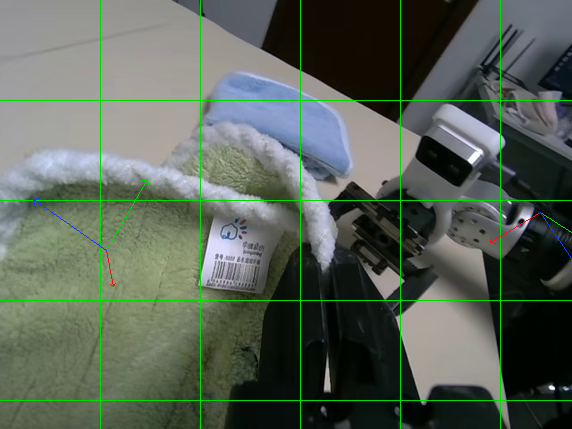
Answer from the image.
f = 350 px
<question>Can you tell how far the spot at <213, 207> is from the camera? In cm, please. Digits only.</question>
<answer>14.0</answer>
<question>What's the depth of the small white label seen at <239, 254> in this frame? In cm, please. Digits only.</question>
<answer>14.2</answer>
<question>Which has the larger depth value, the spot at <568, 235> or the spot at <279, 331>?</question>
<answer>spot at <568, 235></answer>
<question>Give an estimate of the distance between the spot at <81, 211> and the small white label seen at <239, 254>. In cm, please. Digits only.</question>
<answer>6.2</answer>
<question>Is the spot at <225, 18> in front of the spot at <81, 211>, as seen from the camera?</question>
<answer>No</answer>
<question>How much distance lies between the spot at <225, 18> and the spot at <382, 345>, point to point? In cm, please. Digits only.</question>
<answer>233.5</answer>
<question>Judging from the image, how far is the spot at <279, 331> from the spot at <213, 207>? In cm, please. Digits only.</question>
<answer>7.1</answer>
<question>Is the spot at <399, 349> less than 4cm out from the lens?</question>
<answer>No</answer>
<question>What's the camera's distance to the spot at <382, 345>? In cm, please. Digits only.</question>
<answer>7.5</answer>
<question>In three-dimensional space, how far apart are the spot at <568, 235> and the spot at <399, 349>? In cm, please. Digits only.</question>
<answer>32.4</answer>
